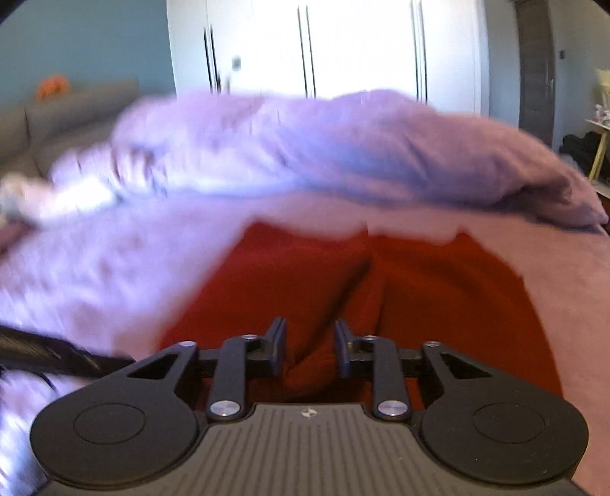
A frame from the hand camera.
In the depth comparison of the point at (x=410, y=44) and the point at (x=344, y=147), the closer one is the point at (x=344, y=147).
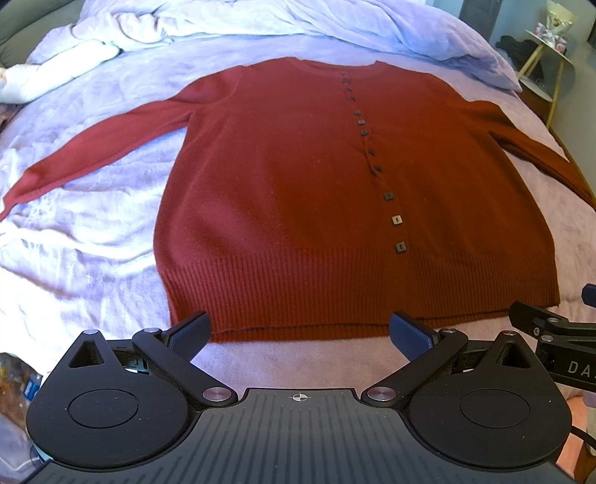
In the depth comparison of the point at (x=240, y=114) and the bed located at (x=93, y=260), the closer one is the bed located at (x=93, y=260).
